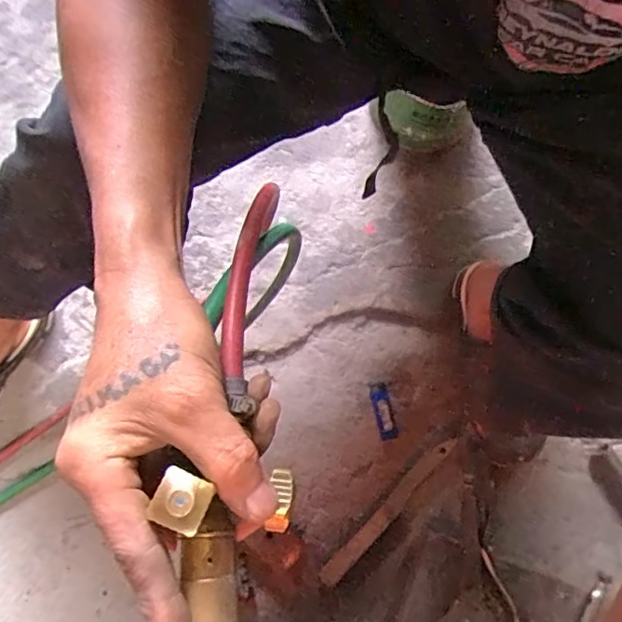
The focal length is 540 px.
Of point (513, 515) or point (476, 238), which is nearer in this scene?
point (513, 515)

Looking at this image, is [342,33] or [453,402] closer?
[342,33]

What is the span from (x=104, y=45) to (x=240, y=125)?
126 mm

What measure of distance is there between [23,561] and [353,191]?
2.176 ft

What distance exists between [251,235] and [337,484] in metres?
0.475

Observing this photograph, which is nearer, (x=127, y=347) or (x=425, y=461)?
(x=127, y=347)

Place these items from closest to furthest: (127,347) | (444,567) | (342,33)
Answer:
(127,347) < (342,33) < (444,567)

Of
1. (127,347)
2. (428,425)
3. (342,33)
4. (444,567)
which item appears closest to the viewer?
(127,347)

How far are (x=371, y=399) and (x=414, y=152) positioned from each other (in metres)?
0.370

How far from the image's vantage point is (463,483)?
0.686 metres

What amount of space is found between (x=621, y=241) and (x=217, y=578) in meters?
0.373

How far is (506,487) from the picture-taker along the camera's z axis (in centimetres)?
69.6

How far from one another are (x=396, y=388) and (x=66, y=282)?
1.425 ft

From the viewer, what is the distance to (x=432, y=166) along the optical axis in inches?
31.92

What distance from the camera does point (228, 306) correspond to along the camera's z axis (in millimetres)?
294

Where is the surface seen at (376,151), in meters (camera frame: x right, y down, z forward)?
(0.098, -0.239, 0.810)

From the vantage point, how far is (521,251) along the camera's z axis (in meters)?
0.786

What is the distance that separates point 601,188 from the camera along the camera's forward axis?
0.418 m

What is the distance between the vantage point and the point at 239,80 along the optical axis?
15.58 inches

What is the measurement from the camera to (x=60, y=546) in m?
0.690

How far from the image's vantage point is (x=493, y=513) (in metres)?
0.680

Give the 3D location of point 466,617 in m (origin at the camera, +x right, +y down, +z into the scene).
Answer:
(0.183, 0.360, 0.635)

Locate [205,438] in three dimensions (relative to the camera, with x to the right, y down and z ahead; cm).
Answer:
(-4.5, 5.4, 22.8)
